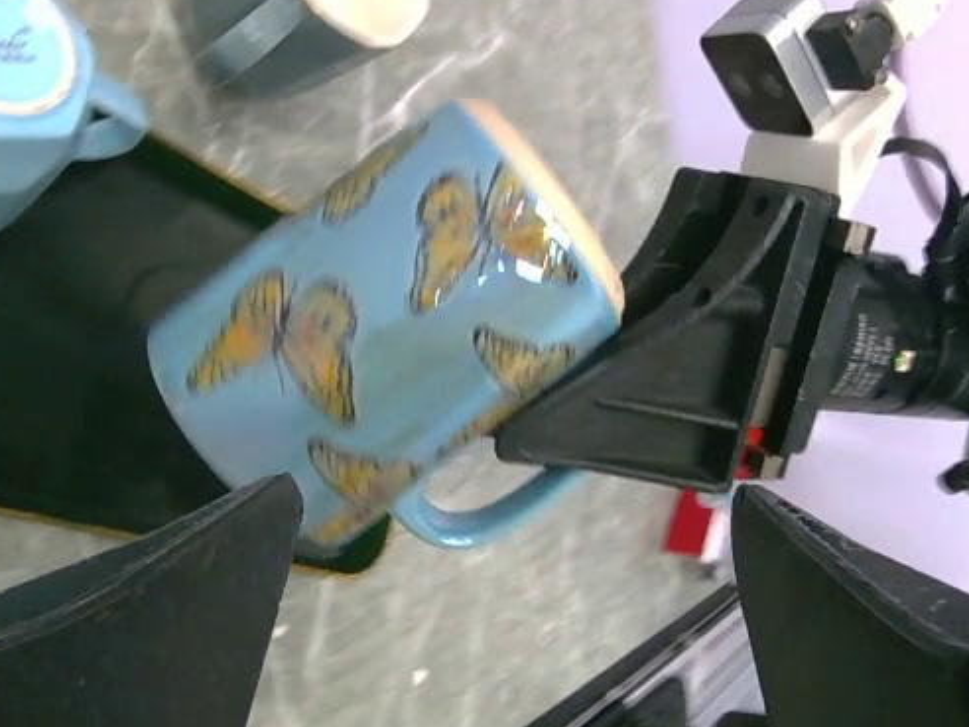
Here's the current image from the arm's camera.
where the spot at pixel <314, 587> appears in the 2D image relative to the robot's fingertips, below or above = below
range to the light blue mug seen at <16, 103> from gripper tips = 0.203 metres
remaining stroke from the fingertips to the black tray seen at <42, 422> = 0.118 metres
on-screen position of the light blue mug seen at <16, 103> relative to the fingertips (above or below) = above
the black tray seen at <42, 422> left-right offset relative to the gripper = left by 0.210 metres
